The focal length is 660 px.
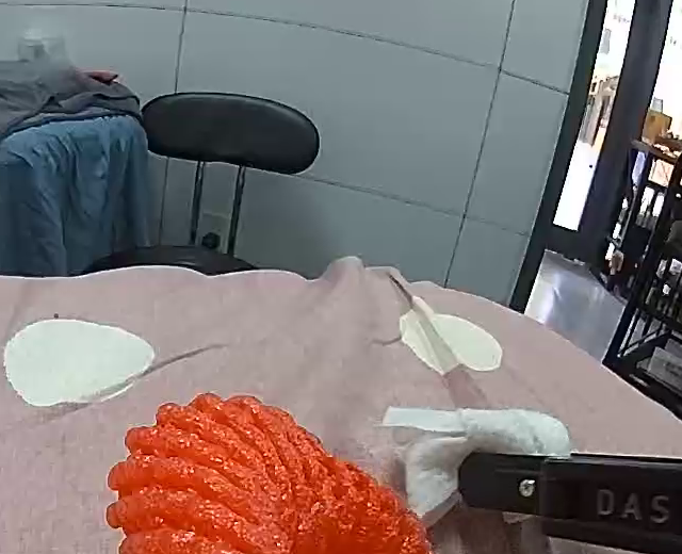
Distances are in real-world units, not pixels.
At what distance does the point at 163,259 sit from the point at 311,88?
0.43 meters

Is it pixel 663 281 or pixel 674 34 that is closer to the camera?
pixel 663 281

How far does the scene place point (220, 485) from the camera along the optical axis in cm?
11.1

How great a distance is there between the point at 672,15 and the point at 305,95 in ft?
12.41

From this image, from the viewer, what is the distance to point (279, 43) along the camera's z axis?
1189 millimetres

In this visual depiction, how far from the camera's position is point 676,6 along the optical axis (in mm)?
3756

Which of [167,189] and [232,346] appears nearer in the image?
[232,346]

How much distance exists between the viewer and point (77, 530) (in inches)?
7.25

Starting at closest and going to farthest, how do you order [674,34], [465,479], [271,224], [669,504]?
[669,504]
[465,479]
[271,224]
[674,34]

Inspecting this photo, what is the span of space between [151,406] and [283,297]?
0.11 meters

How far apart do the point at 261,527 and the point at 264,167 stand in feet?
3.55

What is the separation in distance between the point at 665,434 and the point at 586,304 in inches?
125.85

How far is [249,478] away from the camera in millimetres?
117

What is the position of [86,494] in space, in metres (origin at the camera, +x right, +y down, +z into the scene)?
(-0.085, 0.072, 0.198)

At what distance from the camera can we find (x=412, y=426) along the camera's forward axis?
0.729 ft

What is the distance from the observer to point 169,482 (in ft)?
0.37

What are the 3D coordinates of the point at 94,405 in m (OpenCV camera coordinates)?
(-0.097, 0.049, 0.242)

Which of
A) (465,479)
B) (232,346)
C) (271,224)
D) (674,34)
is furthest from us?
(674,34)

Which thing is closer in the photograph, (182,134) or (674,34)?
(182,134)

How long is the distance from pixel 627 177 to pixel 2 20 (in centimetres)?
377.0

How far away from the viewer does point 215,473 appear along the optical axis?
0.11m

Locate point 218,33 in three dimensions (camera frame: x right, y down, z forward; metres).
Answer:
(-0.210, -0.478, 1.191)

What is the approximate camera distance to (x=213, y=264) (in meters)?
1.11
